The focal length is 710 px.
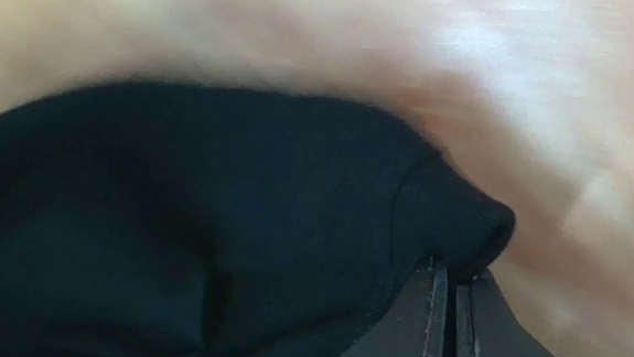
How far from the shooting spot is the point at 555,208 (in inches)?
6.06

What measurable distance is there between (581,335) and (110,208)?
129 millimetres

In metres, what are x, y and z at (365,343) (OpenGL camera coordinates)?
(0.007, -0.024, -0.101)

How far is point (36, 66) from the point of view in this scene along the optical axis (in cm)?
21.9

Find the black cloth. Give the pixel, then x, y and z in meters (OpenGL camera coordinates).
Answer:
(94,251), at (-0.059, -0.020, -0.209)

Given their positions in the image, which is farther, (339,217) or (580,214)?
(339,217)

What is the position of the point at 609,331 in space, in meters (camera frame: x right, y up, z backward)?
(0.067, -0.035, -0.153)

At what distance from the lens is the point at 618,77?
5.60 inches

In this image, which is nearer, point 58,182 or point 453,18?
point 453,18

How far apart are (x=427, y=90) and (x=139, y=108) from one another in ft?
0.259

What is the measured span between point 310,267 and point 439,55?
63 millimetres

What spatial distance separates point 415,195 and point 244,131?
1.96 inches

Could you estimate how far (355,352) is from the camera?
9.8 centimetres

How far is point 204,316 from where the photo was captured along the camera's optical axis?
20.1cm

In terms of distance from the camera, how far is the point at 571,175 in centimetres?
15.1

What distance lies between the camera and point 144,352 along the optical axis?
0.211 meters

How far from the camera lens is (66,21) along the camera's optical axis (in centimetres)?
21.1

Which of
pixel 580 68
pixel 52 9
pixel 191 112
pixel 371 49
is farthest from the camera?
pixel 52 9
